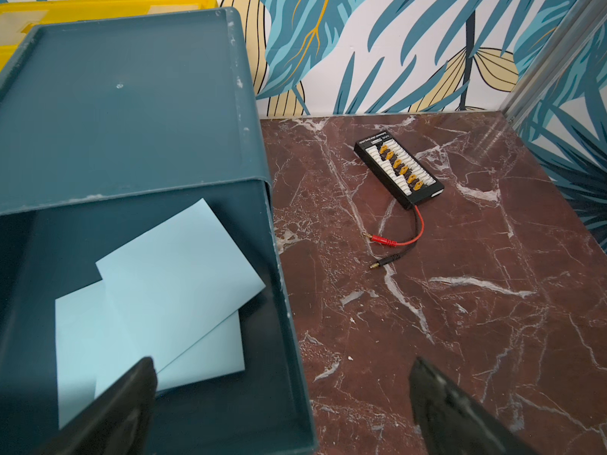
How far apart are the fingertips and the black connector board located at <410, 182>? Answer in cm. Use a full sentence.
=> From the fingertips, the distance to the black connector board located at <410, 182> comes to 38.8cm.
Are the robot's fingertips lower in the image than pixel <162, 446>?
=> No.
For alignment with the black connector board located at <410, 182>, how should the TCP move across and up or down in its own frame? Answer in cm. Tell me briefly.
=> Move 20.1cm right and 3.8cm down.
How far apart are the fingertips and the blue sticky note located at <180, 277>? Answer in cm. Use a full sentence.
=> From the fingertips, the distance to the blue sticky note located at <180, 277> comes to 9.9cm.
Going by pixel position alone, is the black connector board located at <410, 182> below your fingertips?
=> No.
